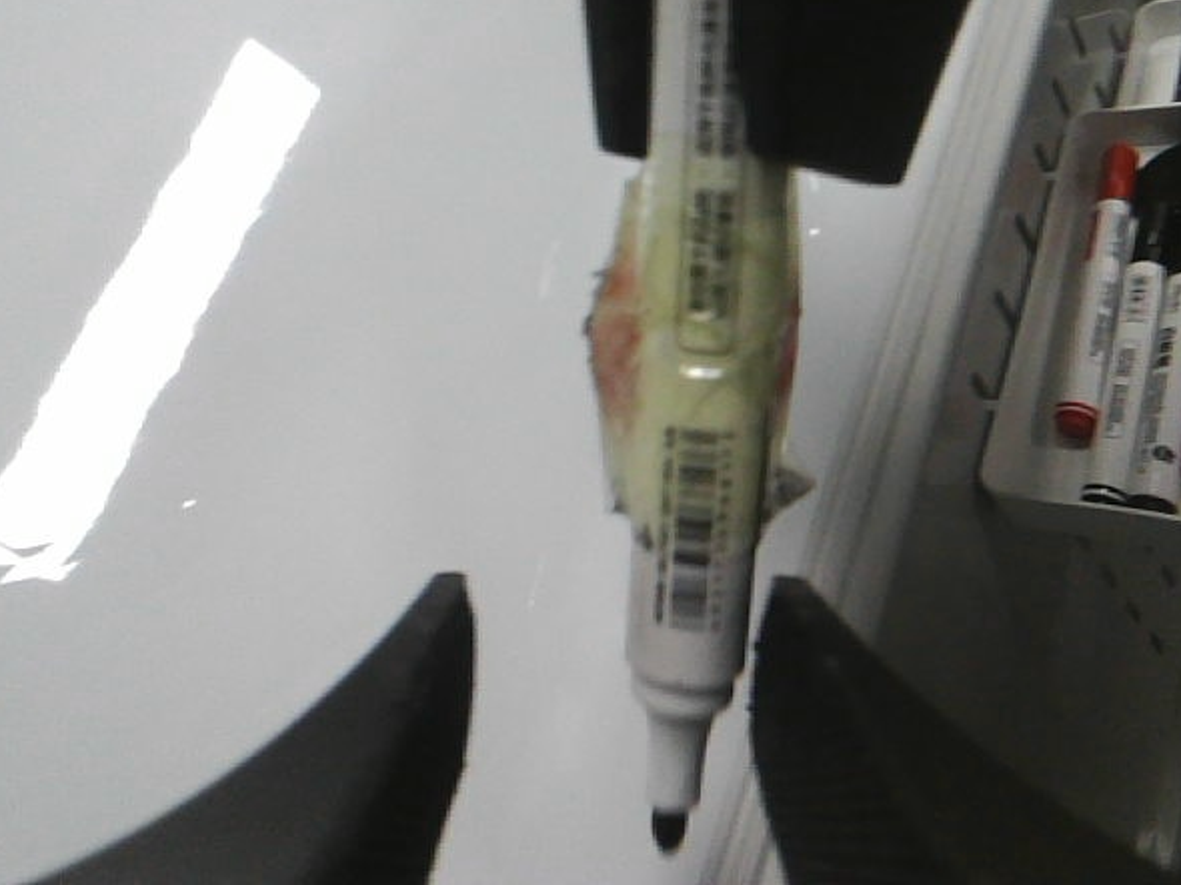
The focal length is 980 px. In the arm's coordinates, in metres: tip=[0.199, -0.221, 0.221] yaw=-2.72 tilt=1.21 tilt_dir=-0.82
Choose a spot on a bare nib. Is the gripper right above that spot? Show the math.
Bare nib: at (669, 825)
Spot straight below the gripper: (620, 650)
Gap right in the image ≈ -0.010 m, after correcting for the viewing angle (in raw pixels, the point is right of the landing spot)
Gap up in the image ≈ -0.012 m
Image right, in the arm's axes = (cos(yaw), sin(yaw)) = (cos(-2.72), sin(-2.72)) = (-0.912, -0.409)
Image up, in the arm's axes = (-sin(yaw), cos(yaw)) = (0.409, -0.912)
Move = gap right * image right + gap up * image up = -0.010 * (-0.912, -0.409) + (-0.012) * (0.409, -0.912) = (0.004, 0.015) m
New position = tip + move = (0.199, -0.221) + (0.004, 0.015) = (0.203, -0.206) m
Distance to move = sqrt(0.004^2 + 0.015^2) = 0.016 m
Lined up (within 0.02 m)? 0.016 < 0.02, so yes
